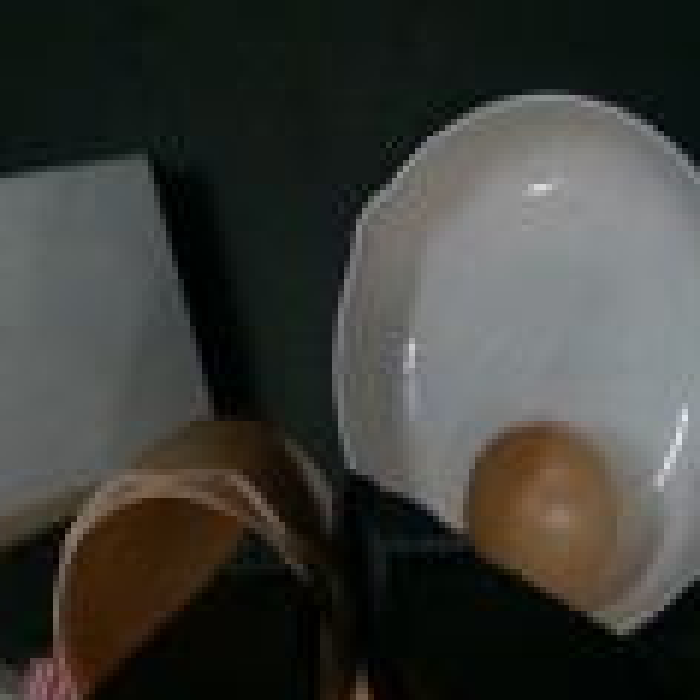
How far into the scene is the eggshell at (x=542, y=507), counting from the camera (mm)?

The depth is 241 millimeters.

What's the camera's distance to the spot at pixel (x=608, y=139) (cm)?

About 24.9 centimeters from the camera.

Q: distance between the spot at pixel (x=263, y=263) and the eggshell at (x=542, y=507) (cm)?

Looks like 10.2 centimeters.

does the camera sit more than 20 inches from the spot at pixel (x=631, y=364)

No.

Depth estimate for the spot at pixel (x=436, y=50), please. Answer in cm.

The camera is 27.3 centimeters from the spot at pixel (x=436, y=50).

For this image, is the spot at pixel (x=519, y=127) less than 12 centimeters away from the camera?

No.

